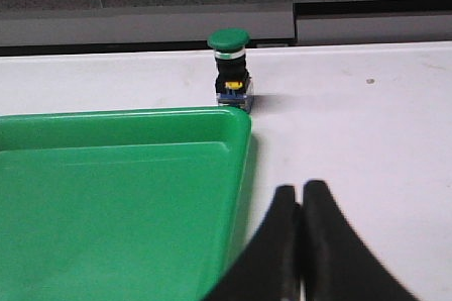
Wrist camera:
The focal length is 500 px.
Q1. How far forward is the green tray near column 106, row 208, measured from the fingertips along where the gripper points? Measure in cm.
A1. Around 21.8 cm.

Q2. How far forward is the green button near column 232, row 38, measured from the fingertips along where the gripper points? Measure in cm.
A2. Around 33.9 cm.

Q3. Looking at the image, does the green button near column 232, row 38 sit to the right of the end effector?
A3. No.

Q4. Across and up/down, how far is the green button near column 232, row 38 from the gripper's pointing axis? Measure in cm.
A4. Left by 6.4 cm; down by 4.8 cm.

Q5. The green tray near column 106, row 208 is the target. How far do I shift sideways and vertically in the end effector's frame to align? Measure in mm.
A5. Left by 147 mm; down by 146 mm.

